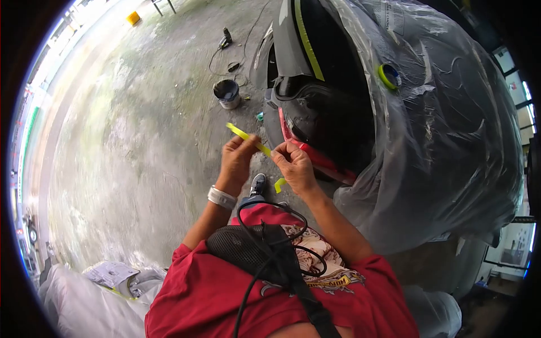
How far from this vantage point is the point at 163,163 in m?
1.400

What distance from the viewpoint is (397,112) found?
1.159 feet

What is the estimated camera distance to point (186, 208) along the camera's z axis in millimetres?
1387

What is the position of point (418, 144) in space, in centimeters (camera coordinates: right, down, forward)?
(40.7, -8.7, 36.4)

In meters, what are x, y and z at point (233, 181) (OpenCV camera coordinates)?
(-0.094, 0.013, 0.374)

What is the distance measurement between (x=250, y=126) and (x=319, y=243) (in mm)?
1313

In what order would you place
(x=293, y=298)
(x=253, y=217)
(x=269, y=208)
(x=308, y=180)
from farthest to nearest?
(x=269, y=208)
(x=253, y=217)
(x=308, y=180)
(x=293, y=298)

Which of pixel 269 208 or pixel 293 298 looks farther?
pixel 269 208

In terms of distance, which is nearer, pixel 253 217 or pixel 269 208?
pixel 253 217

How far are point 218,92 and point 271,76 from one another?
916 millimetres

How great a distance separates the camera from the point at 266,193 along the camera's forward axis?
4.640 feet

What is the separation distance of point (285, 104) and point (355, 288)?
0.550m

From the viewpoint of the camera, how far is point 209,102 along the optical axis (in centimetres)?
148.4

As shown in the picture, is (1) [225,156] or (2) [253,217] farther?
(2) [253,217]

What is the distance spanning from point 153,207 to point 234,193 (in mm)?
1465

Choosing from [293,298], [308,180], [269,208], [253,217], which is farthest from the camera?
[269,208]

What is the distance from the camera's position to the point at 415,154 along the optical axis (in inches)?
14.15

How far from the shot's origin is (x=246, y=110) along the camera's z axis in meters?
1.509

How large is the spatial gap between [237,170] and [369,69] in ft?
1.397

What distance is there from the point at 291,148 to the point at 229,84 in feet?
4.181

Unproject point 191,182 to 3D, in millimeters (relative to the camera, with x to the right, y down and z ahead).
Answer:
(-750, 67, 1421)

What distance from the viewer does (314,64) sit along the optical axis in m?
0.344

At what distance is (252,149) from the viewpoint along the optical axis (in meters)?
0.387
